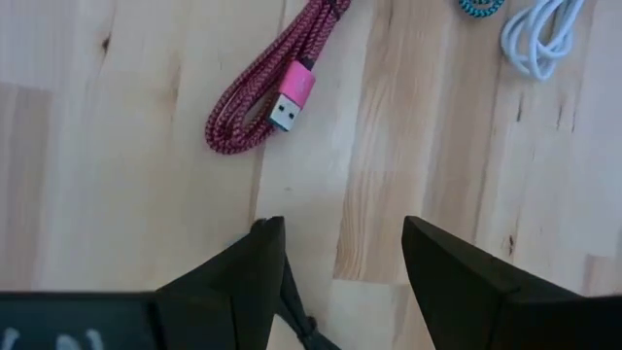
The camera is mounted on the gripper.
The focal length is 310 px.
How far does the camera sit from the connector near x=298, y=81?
13.5 centimetres
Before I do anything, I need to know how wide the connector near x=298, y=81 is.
1.3 centimetres
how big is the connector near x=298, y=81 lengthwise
2.9 centimetres
